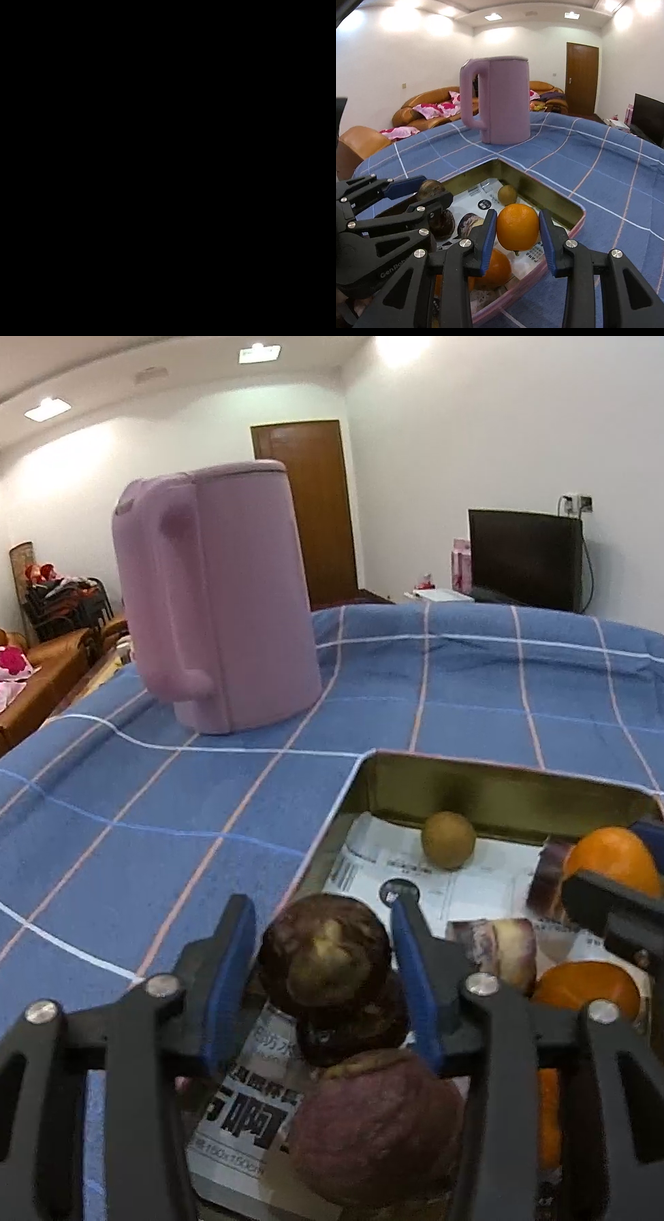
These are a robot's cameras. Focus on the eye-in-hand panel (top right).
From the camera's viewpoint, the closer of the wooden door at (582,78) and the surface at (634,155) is the surface at (634,155).
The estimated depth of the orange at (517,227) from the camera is 10.3 centimeters.
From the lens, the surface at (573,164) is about 28.0 centimeters away.
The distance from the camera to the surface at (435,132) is 41.3 centimeters.
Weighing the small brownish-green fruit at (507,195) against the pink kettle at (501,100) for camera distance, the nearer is the small brownish-green fruit.
